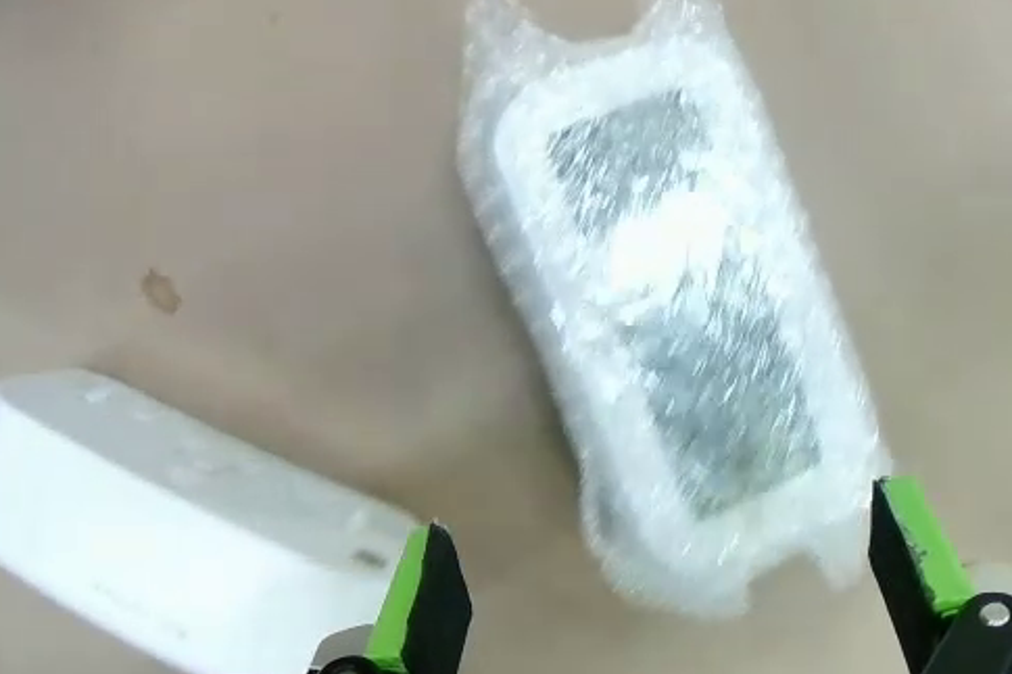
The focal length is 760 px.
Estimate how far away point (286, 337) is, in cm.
22.6
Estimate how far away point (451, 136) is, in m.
0.234
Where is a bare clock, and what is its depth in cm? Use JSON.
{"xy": [165, 524], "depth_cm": 15.4}
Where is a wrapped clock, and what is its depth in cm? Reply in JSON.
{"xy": [664, 345], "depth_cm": 19.1}
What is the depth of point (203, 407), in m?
0.221
